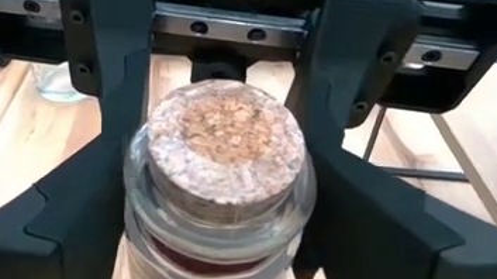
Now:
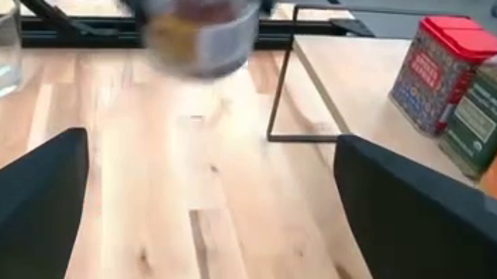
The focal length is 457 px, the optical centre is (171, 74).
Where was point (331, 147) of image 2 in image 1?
[438, 185]
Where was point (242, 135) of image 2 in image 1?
hidden
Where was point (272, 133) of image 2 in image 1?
hidden
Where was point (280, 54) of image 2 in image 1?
hidden
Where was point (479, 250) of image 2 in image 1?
on the gripper
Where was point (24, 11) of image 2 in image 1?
hidden
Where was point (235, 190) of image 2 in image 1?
hidden
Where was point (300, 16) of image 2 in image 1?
hidden
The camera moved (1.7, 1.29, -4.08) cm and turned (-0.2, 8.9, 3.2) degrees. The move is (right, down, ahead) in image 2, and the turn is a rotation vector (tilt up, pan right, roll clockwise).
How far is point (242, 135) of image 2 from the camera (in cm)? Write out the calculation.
Match in image 1: hidden, so can't triangulate
Estimated depth ≈ 58.8 cm
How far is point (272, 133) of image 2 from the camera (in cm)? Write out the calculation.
Match in image 1: hidden, so can't triangulate
Estimated depth ≈ 59.5 cm
